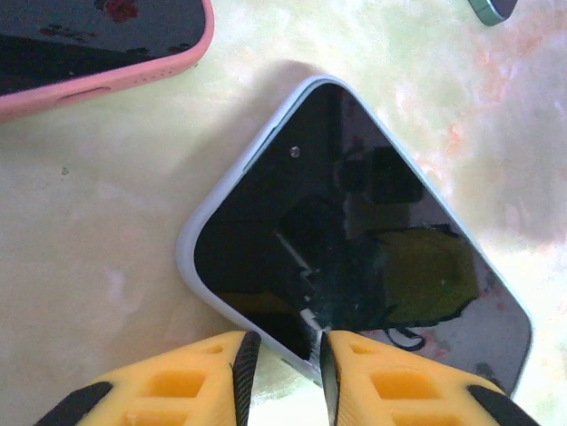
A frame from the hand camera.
Can you tell if the spot at (268, 217) is closer to the camera than the spot at (449, 222)? -> Yes
Can you tell if the spot at (330, 231) is closer to the camera than the spot at (551, 36)? -> Yes
Can you tell if the spot at (230, 260) is closer to the camera than the spot at (564, 286)? -> Yes
does the spot at (288, 401) exceed 17 centimetres in distance from the camera -> No
Between the spot at (449, 222) and the spot at (330, 231), what's the distance? -> Around 5.5 centimetres.
How long would a straight line from the spot at (564, 286) to the spot at (551, 36) be? -> Best guess: 14.6 centimetres.
